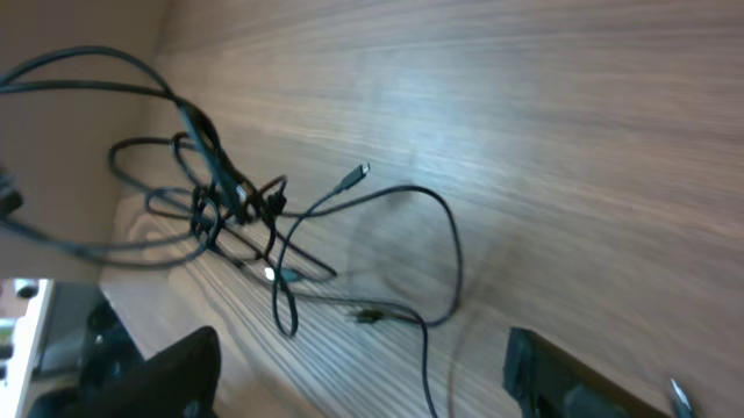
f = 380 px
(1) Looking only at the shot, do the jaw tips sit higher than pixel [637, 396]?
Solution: Yes.
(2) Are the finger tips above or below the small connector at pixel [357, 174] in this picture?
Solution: The finger tips appear below the small connector at pixel [357, 174] in the picture.
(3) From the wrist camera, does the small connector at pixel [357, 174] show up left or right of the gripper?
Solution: The side of the gripper that the small connector at pixel [357, 174] is on is the left.
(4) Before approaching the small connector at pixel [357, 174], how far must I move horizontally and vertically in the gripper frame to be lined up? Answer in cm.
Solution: The alignment correction needed for the small connector at pixel [357, 174] in the gripper's frame is 1.2 centimetres left and 4.6 centimetres down.
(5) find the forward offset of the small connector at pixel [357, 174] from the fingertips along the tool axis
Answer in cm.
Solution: In the gripper's forward direction, the gap from the tips to the small connector at pixel [357, 174] measures 25.9 centimetres.
